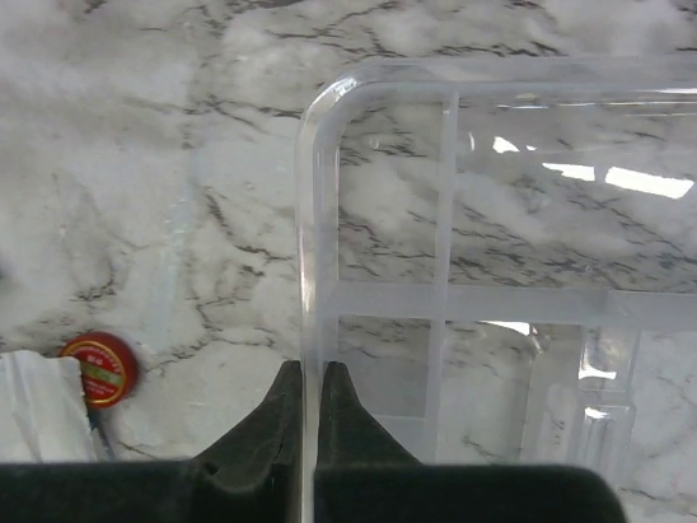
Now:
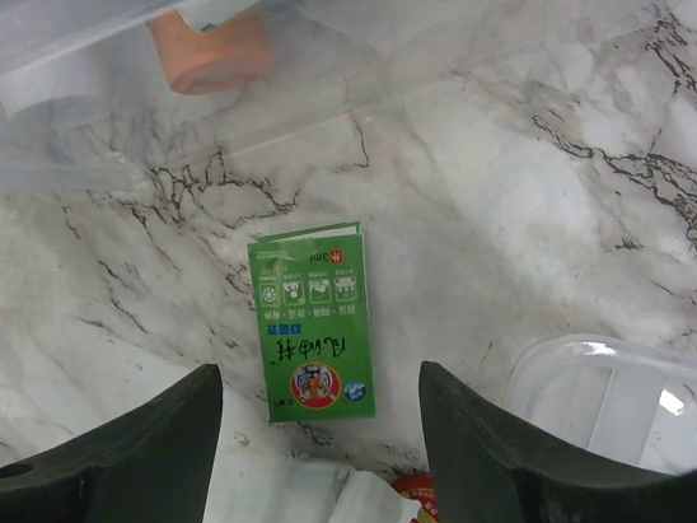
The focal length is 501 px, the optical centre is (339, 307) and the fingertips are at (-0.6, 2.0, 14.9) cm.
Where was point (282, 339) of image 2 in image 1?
out of view
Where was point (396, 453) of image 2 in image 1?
[56, 325]
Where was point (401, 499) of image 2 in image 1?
[50, 363]
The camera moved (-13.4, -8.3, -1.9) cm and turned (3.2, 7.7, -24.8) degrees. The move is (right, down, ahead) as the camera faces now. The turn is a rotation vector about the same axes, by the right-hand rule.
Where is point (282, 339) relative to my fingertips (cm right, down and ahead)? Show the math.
Match in image 1: out of view, so can't triangulate
Estimated depth ~ 14.9 cm
Right of the camera = (x - centre x) * depth / focal length = (282 - 339) * 14.9 / 501 = -1.7 cm
Down from the camera = (y - centre y) * depth / focal length = (339 - 307) * 14.9 / 501 = 1.0 cm
Offset = (right, down, depth) - fingertips = (-1.7, 1.0, 14.9) - (-0.6, 2.0, 14.9) = (-1.1, -1.0, 0.0) cm
Between the fingers? maybe
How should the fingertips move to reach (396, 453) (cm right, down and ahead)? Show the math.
Match in image 1: (56, 325)
Lens distortion: small
Corrected for the turn = (56, 325) rotated by (-3.2, -7.7, 24.8) degrees = (-23, 209)
Shift in x = -23 - 396 = -419 px
Pixels from centre = -23 - 339 = -362 px
Depth = (focal length * move right - pixels from centre * move ahead) / shift = (501 * (-13.4) - (-362) * (-1.9)) / (-419) = (-6713.4 - 687.8) / (-419) = -7401.2 / (-419) = 17.7 cm
Right of the camera = (x - centre x) * depth / focal length = (396 - 339) * 17.7 / 501 = 2.0 cm
Down from the camera = (y - centre y) * depth / focal length = (453 - 307) * 17.7 / 501 = 5.2 cm
Offset = (right, down, depth) - fingertips = (2.0, 5.2, 17.7) - (-0.6, 2.0, 14.9) = (2.6, 3.2, 2.8) cm
Between the fingers? no
